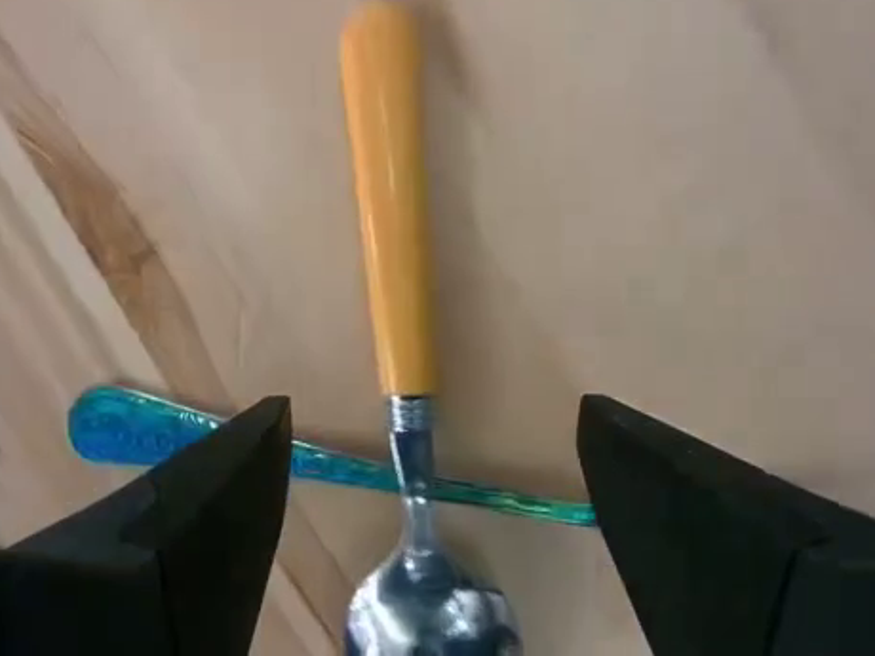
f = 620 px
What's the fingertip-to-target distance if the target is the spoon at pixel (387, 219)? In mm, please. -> Approximately 62 mm.
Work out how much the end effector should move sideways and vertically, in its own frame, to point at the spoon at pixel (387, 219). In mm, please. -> Shift 10 mm left and 26 mm up.
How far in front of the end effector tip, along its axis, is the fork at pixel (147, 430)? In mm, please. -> Close to 42 mm.
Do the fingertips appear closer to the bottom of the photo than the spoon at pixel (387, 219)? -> Yes.
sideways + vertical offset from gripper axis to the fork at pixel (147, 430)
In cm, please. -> Shift 7.2 cm left and 2.6 cm down.
